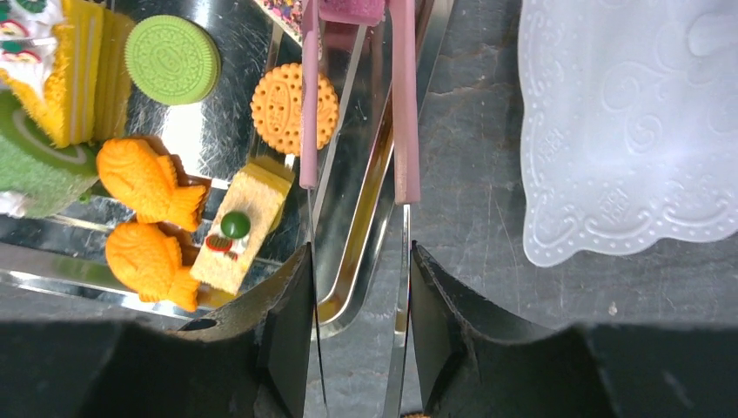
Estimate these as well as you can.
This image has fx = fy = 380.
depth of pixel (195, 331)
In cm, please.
6.4 centimeters
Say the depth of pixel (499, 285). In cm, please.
25.8 centimeters
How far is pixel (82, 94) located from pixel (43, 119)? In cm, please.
2.3 centimeters
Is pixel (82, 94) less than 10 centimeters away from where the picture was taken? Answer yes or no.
No
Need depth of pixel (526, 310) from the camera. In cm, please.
26.5 centimeters
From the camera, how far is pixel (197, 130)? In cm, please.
21.3 centimeters
